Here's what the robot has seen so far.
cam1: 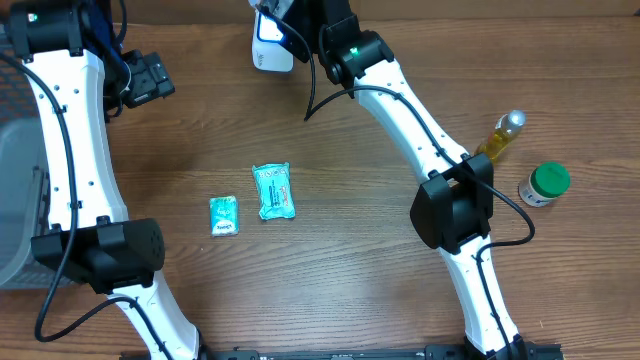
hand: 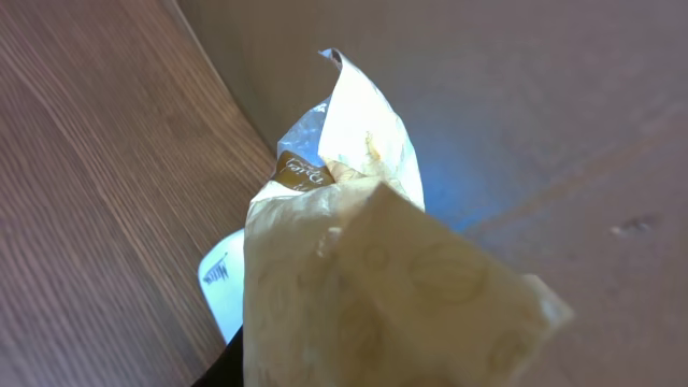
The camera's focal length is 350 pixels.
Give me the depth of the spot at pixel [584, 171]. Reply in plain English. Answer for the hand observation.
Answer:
The spot at pixel [584, 171] sits about 18.6 centimeters away.
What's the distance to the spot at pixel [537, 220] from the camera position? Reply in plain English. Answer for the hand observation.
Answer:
I'd say 21.4 centimeters.
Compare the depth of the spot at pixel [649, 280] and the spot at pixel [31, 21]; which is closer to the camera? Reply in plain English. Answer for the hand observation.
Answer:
The spot at pixel [649, 280] is nearer the lens.
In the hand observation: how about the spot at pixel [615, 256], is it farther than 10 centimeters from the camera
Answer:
Yes
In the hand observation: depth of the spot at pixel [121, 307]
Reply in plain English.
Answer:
Its depth is about 25.3 centimeters.
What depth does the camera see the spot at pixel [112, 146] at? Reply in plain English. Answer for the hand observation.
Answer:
Approximately 31.1 centimeters.
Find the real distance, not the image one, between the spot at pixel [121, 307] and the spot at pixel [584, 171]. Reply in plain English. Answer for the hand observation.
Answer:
roughly 31.4 centimeters
